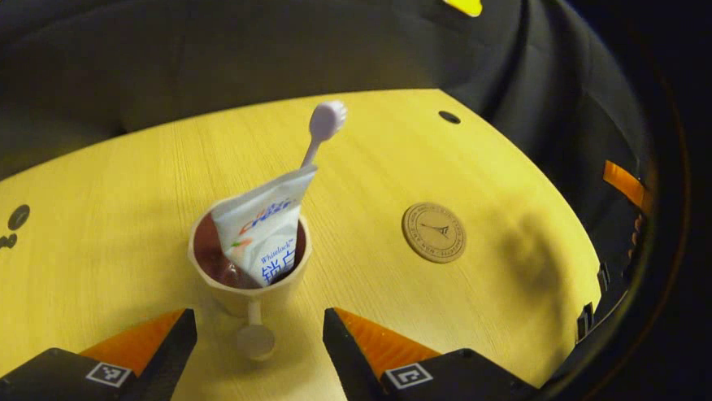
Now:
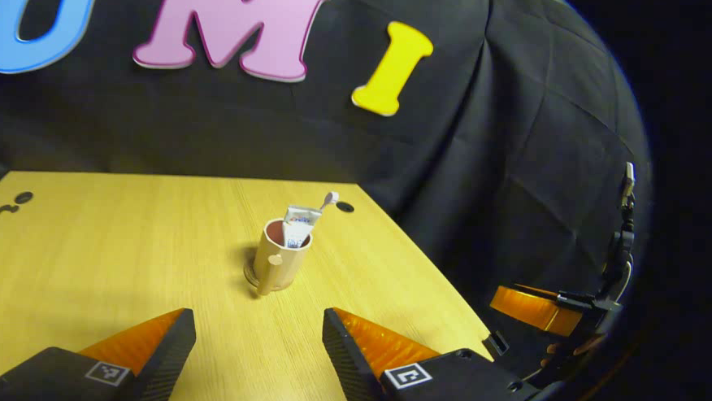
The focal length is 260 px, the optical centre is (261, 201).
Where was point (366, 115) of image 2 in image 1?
[455, 14]
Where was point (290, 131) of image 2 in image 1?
[384, 30]
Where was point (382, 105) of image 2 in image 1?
[468, 5]
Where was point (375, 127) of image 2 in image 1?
[462, 27]
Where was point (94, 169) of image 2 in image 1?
[105, 136]
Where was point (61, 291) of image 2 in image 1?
hidden
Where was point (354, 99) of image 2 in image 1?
out of view
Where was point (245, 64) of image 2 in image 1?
out of view
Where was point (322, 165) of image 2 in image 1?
[414, 74]
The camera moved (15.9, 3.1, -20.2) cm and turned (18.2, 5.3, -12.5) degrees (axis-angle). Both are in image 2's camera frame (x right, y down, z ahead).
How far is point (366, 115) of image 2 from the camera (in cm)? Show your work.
In image 1: (455, 14)
Lens distortion: too large to triangulate
Depth by eye ≈ 62.9 cm
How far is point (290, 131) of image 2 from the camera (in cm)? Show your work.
In image 1: (384, 30)
Lens distortion: too large to triangulate
Depth by eye ≈ 62.1 cm
